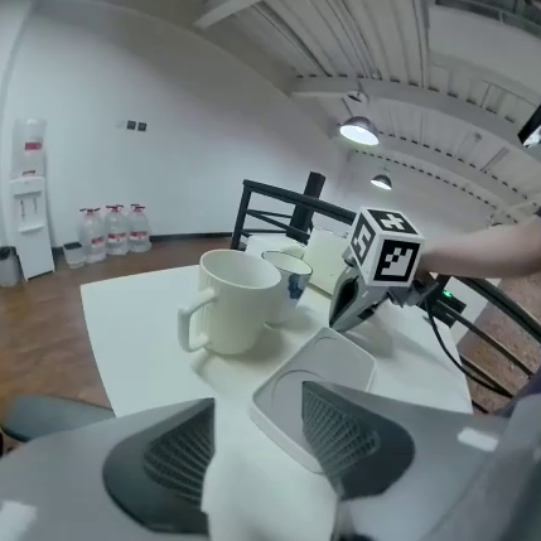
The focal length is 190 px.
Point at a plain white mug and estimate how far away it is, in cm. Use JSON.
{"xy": [228, 314], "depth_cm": 17.2}
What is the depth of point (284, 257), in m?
0.282
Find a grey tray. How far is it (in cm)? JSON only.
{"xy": [329, 357], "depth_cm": 22.2}
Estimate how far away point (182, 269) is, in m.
0.333
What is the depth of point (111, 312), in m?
0.203
